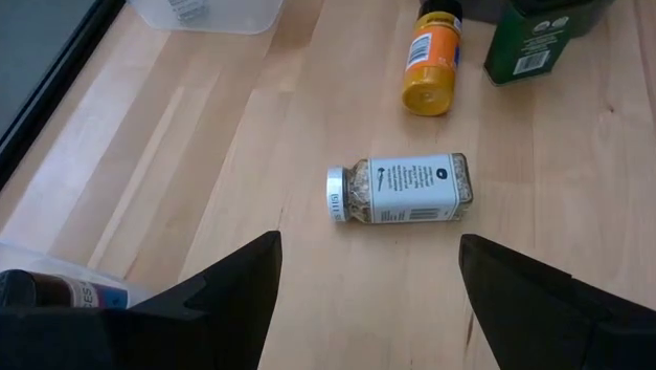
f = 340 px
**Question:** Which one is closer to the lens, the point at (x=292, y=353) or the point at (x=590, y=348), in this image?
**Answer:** The point at (x=590, y=348)

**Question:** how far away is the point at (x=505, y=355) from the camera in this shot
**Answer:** Roughly 8.2 cm

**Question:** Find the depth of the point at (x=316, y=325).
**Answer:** Roughly 26.3 cm

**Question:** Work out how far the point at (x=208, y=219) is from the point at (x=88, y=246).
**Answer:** Roughly 12.2 cm

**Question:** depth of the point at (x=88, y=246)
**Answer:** Roughly 32.5 cm

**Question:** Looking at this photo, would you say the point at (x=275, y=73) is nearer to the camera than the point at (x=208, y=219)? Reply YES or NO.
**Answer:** NO

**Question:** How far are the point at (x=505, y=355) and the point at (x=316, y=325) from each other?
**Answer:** Roughly 20.1 cm

